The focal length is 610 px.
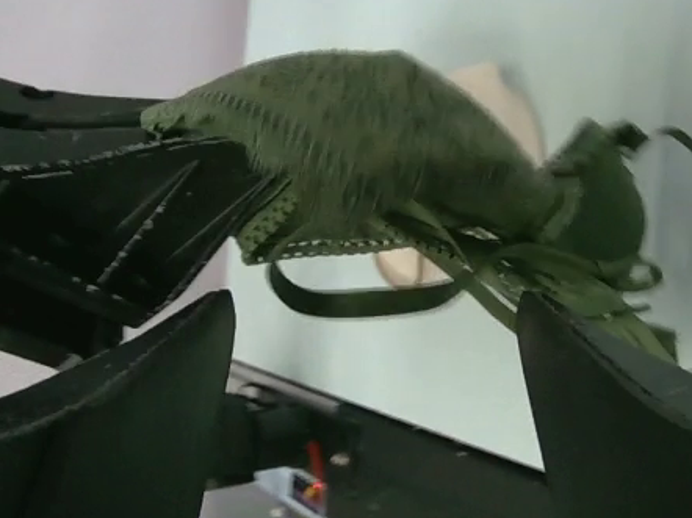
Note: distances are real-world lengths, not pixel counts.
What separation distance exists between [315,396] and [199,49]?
0.536 m

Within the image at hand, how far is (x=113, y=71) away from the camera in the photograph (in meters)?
0.822

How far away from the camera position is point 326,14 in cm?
70.6

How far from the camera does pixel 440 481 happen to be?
520mm

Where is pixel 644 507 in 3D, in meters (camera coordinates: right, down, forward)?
(0.039, 0.033, 0.079)

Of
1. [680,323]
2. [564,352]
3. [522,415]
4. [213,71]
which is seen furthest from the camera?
[213,71]

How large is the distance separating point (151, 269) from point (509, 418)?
1.152 feet

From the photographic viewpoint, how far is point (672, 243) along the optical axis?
14.69 inches

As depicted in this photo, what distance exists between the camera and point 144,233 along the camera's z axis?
0.630 ft

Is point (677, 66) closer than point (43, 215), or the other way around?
point (43, 215)

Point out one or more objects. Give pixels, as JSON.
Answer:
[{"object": "bra", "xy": [359, 151]}]

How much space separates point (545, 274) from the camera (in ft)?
0.741

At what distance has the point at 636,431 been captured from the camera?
0.265ft

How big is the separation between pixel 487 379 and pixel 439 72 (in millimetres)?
273

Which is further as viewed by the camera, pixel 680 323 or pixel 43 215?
pixel 680 323

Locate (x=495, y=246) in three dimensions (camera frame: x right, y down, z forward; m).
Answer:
(0.053, -0.005, 0.213)

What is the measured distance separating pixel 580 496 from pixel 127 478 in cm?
7.4

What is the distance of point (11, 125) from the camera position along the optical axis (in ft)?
0.585
